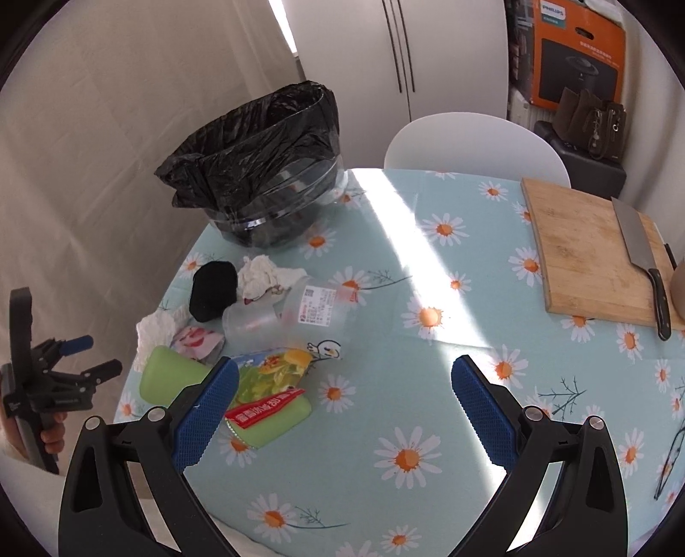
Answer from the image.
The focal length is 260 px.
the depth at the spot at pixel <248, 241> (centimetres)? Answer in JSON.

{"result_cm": 34.7}

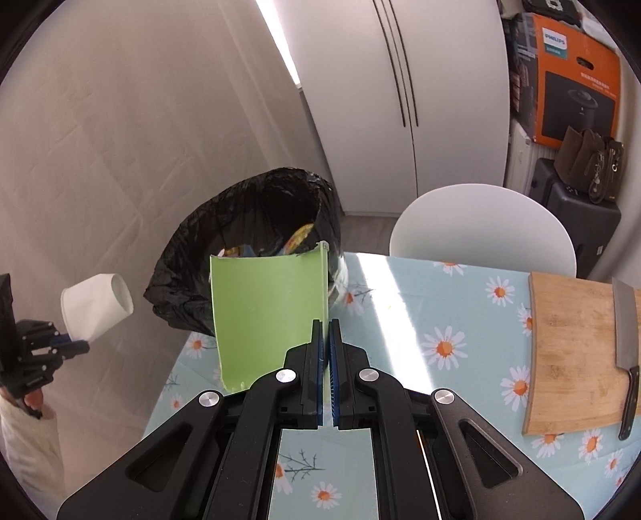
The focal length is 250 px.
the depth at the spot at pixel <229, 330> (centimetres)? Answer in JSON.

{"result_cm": 13.7}

